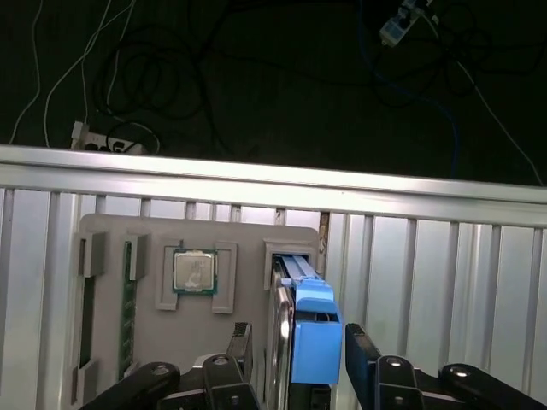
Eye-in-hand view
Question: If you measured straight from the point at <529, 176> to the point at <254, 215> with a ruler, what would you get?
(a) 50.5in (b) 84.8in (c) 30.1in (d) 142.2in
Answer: a

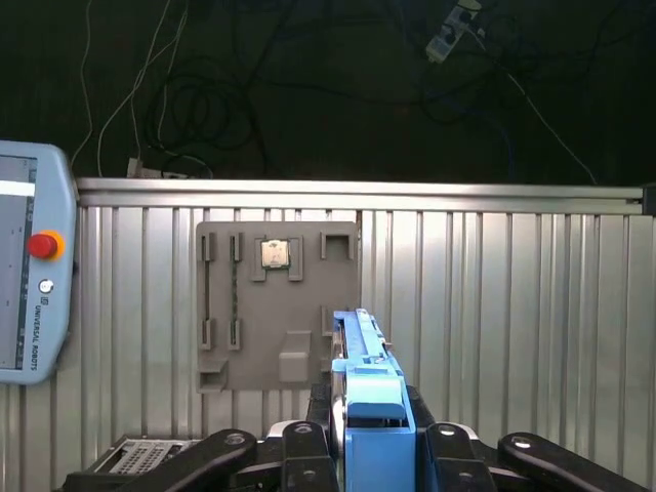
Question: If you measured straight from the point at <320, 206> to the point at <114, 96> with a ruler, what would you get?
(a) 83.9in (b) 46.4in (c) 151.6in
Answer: b

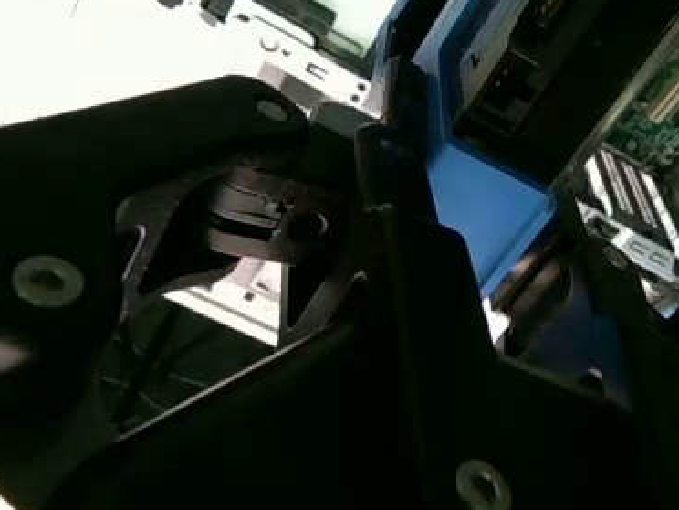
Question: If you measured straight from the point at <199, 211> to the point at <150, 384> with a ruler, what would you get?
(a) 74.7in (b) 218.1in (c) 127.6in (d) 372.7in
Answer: a

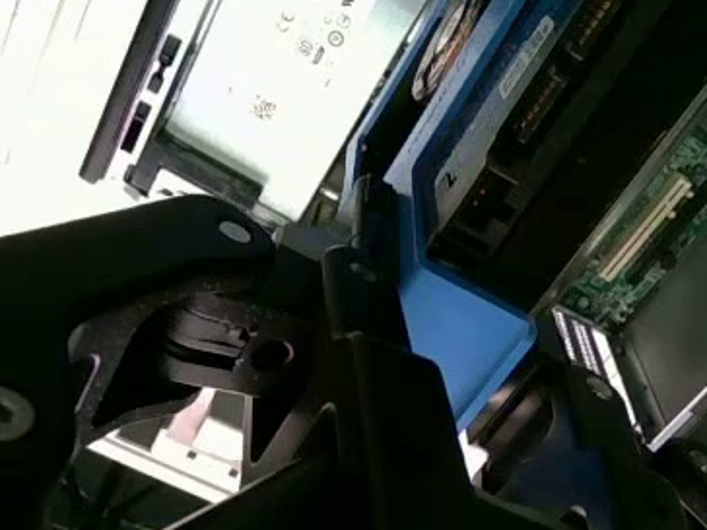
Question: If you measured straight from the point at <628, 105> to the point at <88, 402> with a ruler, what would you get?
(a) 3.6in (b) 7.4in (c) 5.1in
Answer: a

